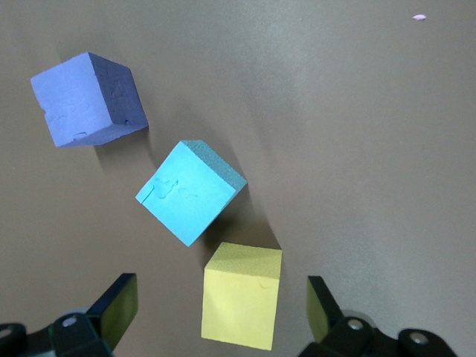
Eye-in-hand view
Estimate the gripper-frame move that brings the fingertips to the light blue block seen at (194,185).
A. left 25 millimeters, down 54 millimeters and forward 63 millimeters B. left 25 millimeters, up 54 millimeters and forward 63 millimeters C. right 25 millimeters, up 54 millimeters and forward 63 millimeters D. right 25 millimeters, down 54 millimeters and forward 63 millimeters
B
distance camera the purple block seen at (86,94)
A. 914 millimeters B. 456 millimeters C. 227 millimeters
C
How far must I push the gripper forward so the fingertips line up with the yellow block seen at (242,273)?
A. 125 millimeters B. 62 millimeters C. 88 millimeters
B
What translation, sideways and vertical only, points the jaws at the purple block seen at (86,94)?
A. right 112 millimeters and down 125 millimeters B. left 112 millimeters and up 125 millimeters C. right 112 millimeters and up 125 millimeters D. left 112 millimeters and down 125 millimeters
B
